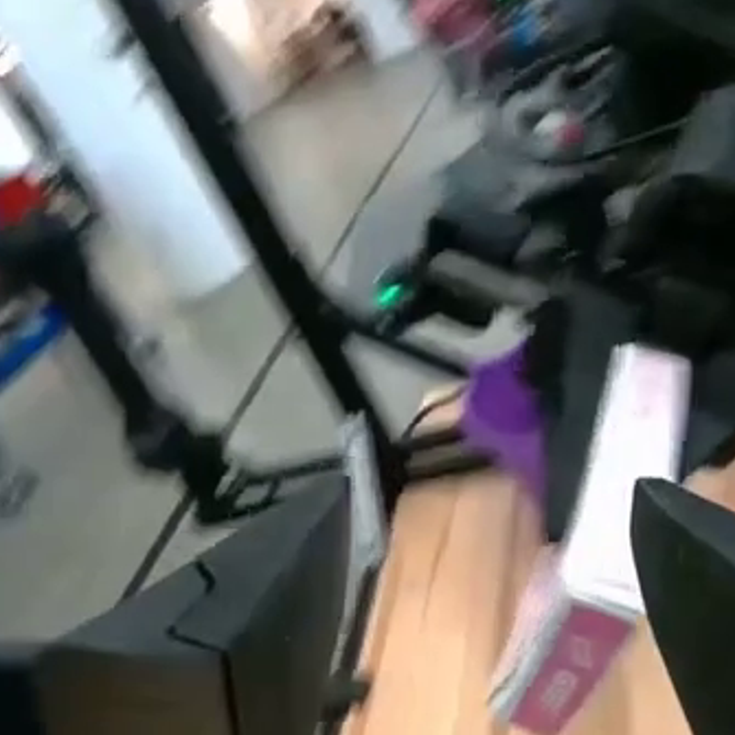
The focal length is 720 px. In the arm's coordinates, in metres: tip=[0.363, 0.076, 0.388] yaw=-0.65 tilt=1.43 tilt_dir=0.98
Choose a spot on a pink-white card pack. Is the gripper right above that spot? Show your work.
Pink-white card pack: at (580, 613)
Spot straight below the gripper: below the picture
Error right in the picture ~ 0.003 m
Error up in the picture ~ 0.020 m
Picture right, in the arm's axes = (cos(yaw), sin(yaw)) = (cos(-0.65), sin(-0.65)) = (0.796, -0.605)
Picture up, in the arm's axes = (-sin(yaw), cos(yaw)) = (0.605, 0.796)
Move = error right * picture right + error up * picture up = 0.003 * (0.796, -0.605) + 0.020 * (0.605, 0.796) = (0.014, 0.014) m
Goal = tip + move = (0.363, 0.076) + (0.014, 0.014) = (0.377, 0.090) m
Length of the move = sqrt(0.014**2 + 0.014**2) = 0.01980 m
Lined up (within 0.02 m)? 0.01980 < 0.02, so yes
